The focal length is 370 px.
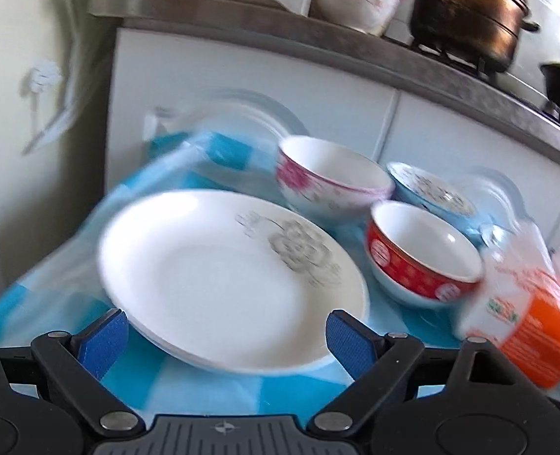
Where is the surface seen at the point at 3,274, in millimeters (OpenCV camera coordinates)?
(-343, 60, 354)

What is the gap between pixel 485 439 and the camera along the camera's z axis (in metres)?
0.05

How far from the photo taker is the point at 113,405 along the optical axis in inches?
2.37

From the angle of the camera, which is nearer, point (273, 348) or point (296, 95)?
point (273, 348)

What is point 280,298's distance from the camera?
24.2 cm

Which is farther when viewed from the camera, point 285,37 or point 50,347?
point 285,37

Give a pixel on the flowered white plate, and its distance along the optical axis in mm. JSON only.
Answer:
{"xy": [229, 277], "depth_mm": 248}

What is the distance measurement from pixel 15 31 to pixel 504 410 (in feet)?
1.61

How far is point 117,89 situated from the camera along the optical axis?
1.473 ft

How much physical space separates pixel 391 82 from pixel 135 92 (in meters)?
0.35

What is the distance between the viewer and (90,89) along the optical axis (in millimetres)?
493

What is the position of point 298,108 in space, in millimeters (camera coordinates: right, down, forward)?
(26, -156, 461)

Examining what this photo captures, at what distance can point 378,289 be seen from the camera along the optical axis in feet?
0.95

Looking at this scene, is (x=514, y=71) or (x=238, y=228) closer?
(x=238, y=228)

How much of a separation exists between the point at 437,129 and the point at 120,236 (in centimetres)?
43.6

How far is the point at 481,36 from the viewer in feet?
1.71

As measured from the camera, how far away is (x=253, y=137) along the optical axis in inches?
18.64

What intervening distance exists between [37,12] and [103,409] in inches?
18.38
